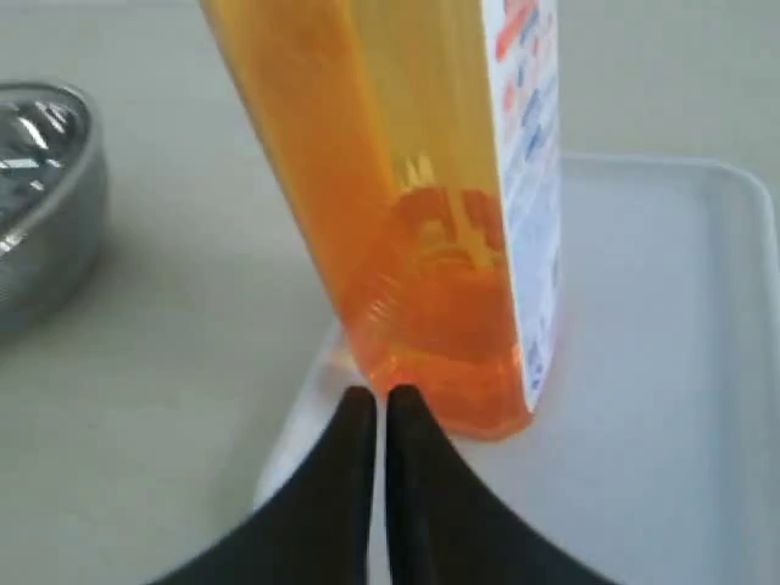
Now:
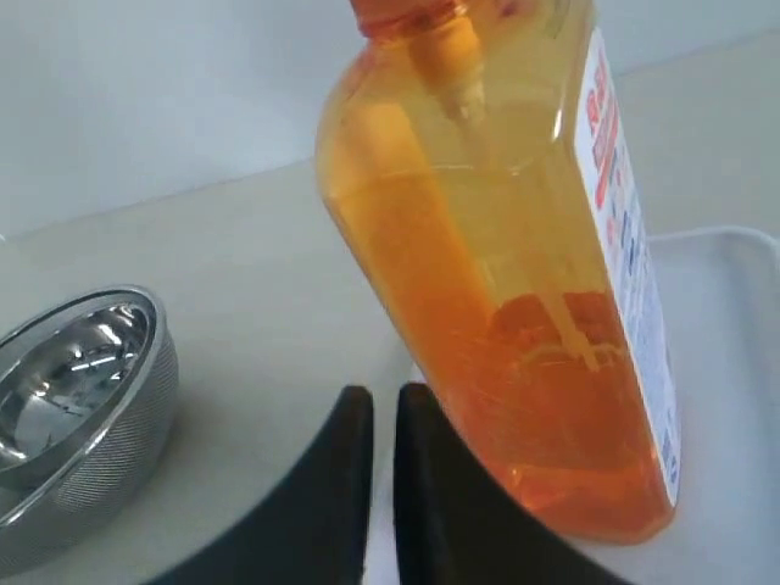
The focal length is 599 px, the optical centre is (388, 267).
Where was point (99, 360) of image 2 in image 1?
[16, 160]
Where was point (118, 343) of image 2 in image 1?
[44, 147]
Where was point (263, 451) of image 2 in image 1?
[194, 297]
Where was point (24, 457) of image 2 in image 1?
out of view
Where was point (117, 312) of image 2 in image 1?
[48, 113]
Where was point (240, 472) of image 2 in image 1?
[165, 313]
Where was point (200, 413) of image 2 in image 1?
[127, 246]
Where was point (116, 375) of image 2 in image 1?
[36, 183]
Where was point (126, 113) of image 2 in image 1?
out of view
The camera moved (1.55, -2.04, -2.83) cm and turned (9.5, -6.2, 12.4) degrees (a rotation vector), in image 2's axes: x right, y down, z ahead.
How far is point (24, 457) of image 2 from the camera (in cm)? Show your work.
In image 1: out of view, so can't triangulate
Depth by eye ≈ 38.5 cm
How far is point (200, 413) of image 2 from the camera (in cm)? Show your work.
In image 1: (127, 246)
Lens distortion: small
Without the rotation = (127, 246) rotated by (-9.5, 6.2, -12.4) degrees = (209, 393)
Parallax in y = 393 - 413 = -20 px
Pixels from centre = 393 - 267 = 126 px
Depth = (focal length · move down - pixels from centre · move ahead) / parallax = (599 · (-2.04) - 126 · (-2.83)) / (-20) = (-1221.96 - (-356.58)) / (-20) = -865.38 / (-20) = 43.3 cm
